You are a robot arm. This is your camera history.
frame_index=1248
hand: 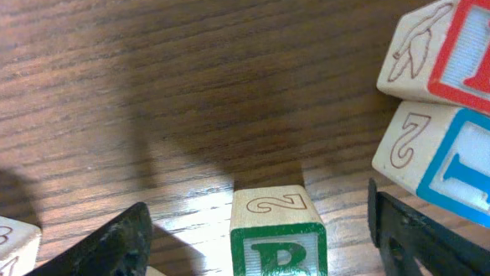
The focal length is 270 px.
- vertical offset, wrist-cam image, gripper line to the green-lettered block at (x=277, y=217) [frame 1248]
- Up 0.7 centimetres.
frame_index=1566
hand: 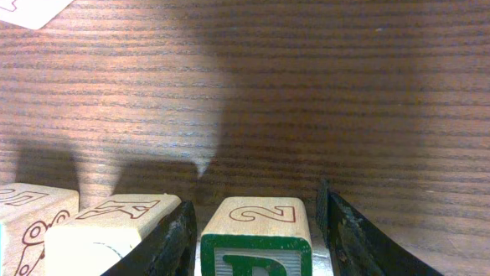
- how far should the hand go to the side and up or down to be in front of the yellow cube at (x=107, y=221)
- Left 4.3 centimetres; up 1.1 centimetres.
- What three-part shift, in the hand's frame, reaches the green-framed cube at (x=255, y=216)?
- Right 0.1 centimetres; up 1.2 centimetres; back 0.9 centimetres.
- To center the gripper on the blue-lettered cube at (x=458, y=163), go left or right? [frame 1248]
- Right.
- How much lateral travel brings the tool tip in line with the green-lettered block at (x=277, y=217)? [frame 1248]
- Right 0.8 centimetres.
